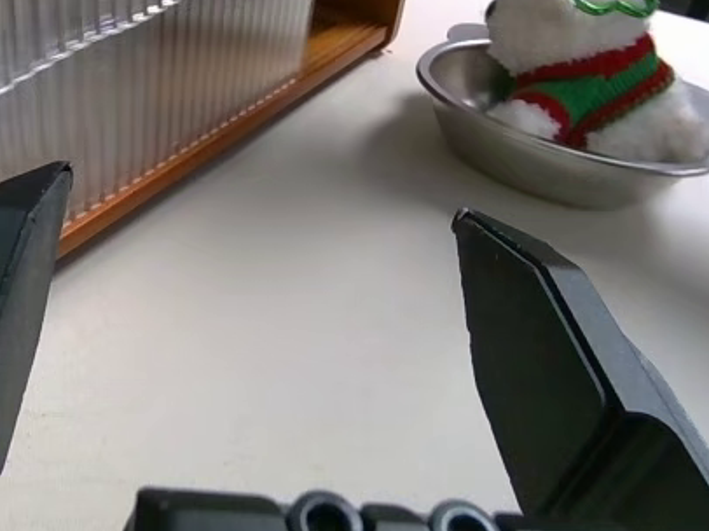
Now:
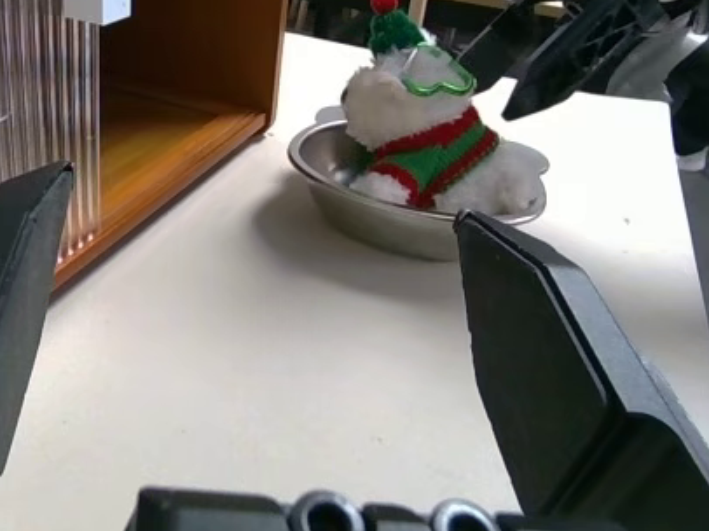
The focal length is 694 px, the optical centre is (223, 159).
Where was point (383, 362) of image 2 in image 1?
hidden
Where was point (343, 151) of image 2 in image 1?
[481, 73]
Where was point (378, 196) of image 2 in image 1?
[520, 127]
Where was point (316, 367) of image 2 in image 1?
[438, 312]
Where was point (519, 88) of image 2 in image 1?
out of view
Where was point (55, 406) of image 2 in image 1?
[147, 320]
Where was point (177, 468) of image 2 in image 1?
[278, 405]
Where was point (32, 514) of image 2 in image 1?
[119, 435]
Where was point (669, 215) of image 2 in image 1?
out of view
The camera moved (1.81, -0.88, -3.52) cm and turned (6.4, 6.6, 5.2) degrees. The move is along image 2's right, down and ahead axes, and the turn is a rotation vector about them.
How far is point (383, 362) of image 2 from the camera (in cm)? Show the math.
In image 1: hidden, so can't triangulate
Depth by eye ≈ 30.8 cm
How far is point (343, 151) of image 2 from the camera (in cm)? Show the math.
In image 1: (481, 73)
Lens distortion: small
Without the rotation = (481, 73) rotated by (-6.4, -6.6, -5.2) degrees = (387, 134)
Disparity in x = 387 - 343 = 44 px
Pixels from centre = 387 - 223 = 164 px
Depth = (focal length · move right - pixels from centre · move ahead) / disparity = (694 · 1.81 - 164 · (-3.52)) / 44 = (1256.14 - (-577.28)) / 44 = 1833.42 / 44 = 41.7 cm
